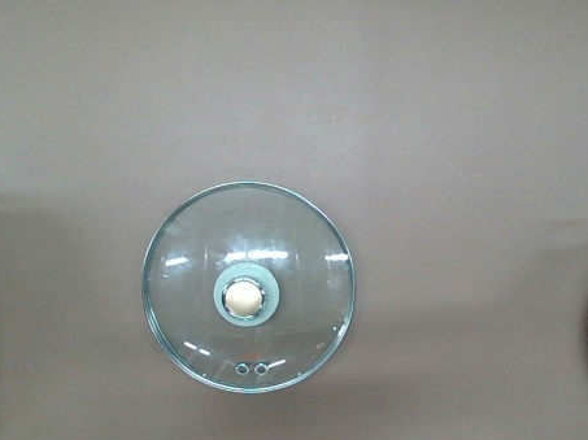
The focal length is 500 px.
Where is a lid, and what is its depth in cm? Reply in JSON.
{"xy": [247, 287], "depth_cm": 51.3}
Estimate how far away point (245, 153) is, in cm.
55.6
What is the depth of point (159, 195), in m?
0.56
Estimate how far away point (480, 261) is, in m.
0.57
